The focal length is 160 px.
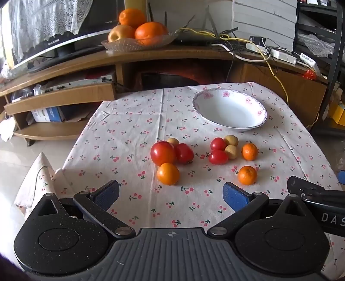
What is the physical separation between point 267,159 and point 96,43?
0.826 m

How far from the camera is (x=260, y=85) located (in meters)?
0.452

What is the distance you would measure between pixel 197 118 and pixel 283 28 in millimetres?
808

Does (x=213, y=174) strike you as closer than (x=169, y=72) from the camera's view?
Yes

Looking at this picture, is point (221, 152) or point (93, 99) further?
point (93, 99)

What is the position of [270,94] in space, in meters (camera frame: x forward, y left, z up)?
(0.439, -0.325, 0.169)

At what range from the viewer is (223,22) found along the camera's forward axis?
62.7 centimetres

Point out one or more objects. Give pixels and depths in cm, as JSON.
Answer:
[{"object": "orange mandarin", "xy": [168, 174], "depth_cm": 23.2}]

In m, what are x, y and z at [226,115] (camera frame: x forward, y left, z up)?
(0.373, -0.132, 0.074)

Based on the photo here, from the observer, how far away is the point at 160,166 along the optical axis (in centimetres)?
24.2

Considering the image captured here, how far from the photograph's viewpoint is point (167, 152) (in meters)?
0.252

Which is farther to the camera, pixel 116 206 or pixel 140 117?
pixel 140 117

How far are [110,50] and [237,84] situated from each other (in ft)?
1.503

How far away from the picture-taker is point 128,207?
218 mm

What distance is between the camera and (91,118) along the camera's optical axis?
0.394 meters

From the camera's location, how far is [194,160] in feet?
0.924

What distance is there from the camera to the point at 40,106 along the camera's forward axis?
47.3cm

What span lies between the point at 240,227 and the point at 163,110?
368 mm
